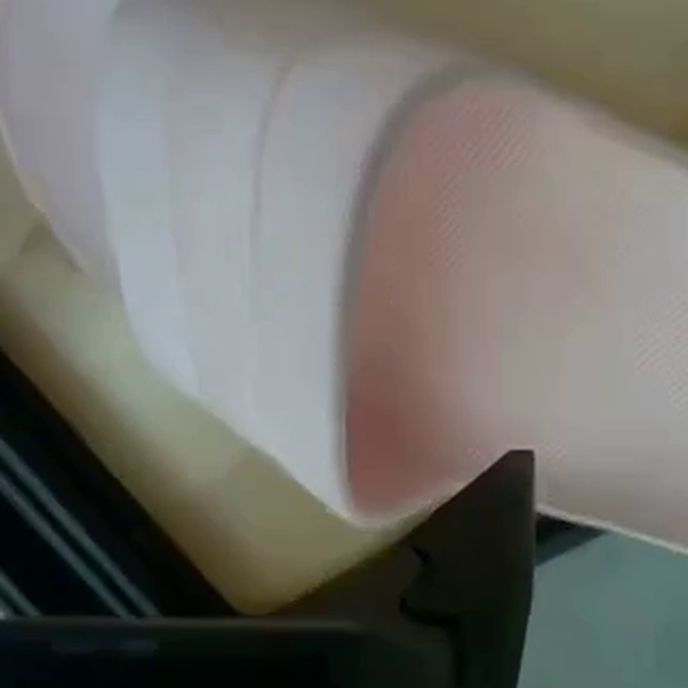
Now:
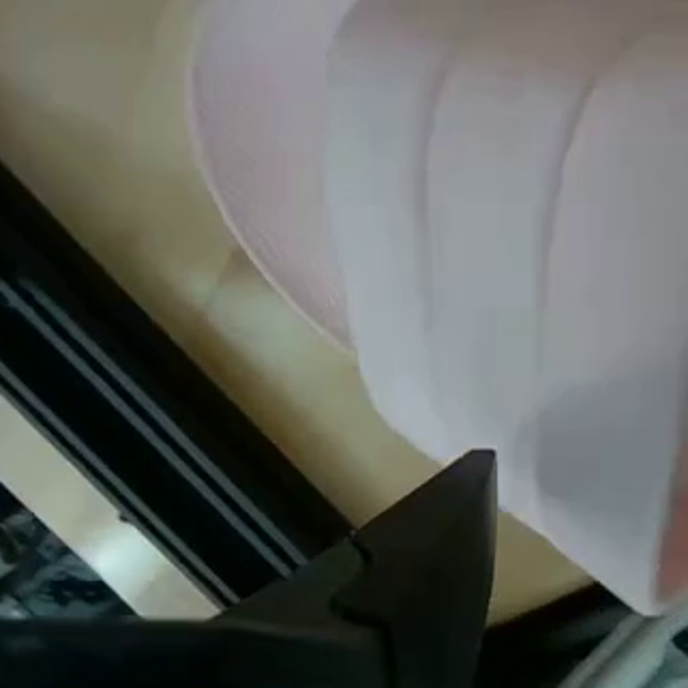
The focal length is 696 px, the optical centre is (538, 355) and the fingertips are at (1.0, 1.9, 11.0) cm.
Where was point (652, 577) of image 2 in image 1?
[341, 481]
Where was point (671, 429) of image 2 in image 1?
[326, 348]
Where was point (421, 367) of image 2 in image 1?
[175, 309]
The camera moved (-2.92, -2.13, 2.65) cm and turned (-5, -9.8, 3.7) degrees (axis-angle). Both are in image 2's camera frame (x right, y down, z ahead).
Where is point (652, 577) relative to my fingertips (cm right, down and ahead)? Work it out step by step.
Match in image 1: (341, 481)
Lens distortion: small
Corrected for the turn = (341, 481) rotated by (5, 9.8, -3.7) degrees = (473, 424)
Disparity in x = 473 - 652 = -179 px
Pixels from centre = 473 - 538 = -65 px
Depth = (focal length × move right - pixels from centre × move ahead) / disparity = (696 × (-2.92) - (-65) × 2.65) / (-179) = (-2032.32 - (-172.25)) / (-179) = -1860.07 / (-179) = 10.4 cm
Right of the camera = (x - centre x) × depth / focal length = (652 - 538) × 10.4 / 696 = 1.7 cm
Down from the camera = (y - centre y) × depth / focal length = (577 - 355) × 10.4 / 696 = 3.3 cm
Offset = (right, down, depth) - fingertips = (1.7, 3.3, 10.4) - (1.0, 1.9, 11.0) = (0.7, 1.4, -0.6) cm
Is that point where the fingertips would close? maybe
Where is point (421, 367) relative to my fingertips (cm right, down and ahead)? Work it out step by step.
Match in image 1: (175, 309)
Lens distortion: small
Corrected for the turn = (175, 309) rotated by (5, 9.8, -3.7) degrees = (309, 271)
Disparity in x = 309 - 421 = -112 px
Pixels from centre = 309 - 538 = -229 px
Depth = (focal length × move right - pixels from centre × move ahead) / disparity = (696 × (-2.92) - (-229) × 2.65) / (-112) = (-2032.32 - (-606.85)) / (-112) = -1425.47 / (-112) = 12.7 cm
Right of the camera = (x - centre x) × depth / focal length = (421 - 538) × 12.7 / 696 = -2.1 cm
Down from the camera = (y - centre y) × depth / focal length = (367 - 355) × 12.7 / 696 = 0.2 cm
Offset = (right, down, depth) - fingertips = (-2.1, 0.2, 12.7) - (1.0, 1.9, 11.0) = (-3.1, -1.7, 1.7) cm
Is that point where the fingertips would close? no
